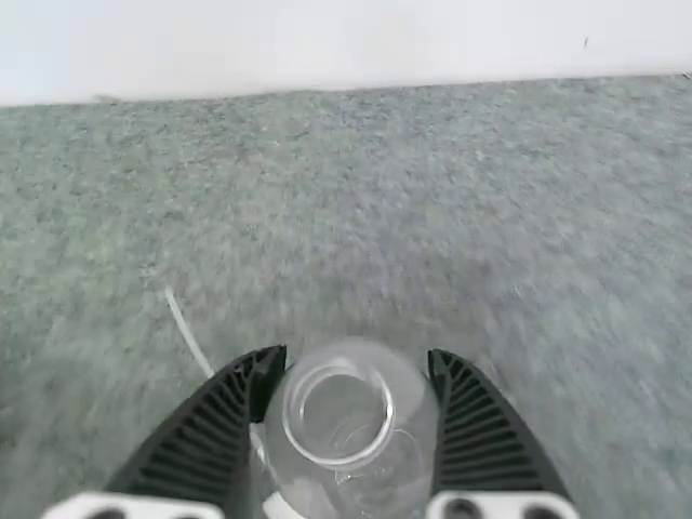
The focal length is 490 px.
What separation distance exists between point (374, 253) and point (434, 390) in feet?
0.47

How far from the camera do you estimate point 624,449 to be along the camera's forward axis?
0.705 ft

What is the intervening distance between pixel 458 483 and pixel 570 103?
0.32 m

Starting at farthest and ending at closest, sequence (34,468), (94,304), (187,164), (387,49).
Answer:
(387,49) > (187,164) > (94,304) > (34,468)

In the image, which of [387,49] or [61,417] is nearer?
[61,417]

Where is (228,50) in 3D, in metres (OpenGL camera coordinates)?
(-0.084, 0.138, -0.322)

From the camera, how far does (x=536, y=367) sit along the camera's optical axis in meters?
0.23

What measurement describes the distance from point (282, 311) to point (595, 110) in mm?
258

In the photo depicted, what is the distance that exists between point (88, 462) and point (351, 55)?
28.7 cm

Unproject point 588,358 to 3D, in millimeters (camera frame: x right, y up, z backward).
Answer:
(112, -47, -237)

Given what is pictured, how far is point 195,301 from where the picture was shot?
236mm

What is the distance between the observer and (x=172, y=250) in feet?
0.82

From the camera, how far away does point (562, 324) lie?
0.805 feet

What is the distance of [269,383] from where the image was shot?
119 mm

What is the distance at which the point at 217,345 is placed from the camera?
225 mm

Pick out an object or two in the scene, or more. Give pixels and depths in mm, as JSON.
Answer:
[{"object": "thin white tube", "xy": [188, 337], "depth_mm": 226}, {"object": "open bottle", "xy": [336, 422], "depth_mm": 114}]

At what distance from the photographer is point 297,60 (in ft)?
1.10

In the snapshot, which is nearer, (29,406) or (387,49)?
(29,406)
